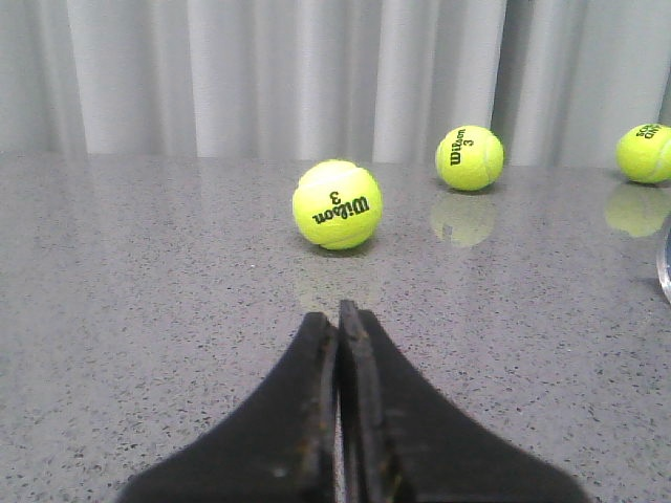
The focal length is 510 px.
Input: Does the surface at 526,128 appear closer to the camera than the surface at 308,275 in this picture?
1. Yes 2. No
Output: 2
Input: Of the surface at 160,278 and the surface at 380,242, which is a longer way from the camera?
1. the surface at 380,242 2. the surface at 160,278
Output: 1
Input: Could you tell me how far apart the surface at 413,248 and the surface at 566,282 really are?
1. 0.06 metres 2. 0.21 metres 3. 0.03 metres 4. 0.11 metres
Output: 4
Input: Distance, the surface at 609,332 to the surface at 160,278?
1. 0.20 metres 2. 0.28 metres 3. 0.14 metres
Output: 2
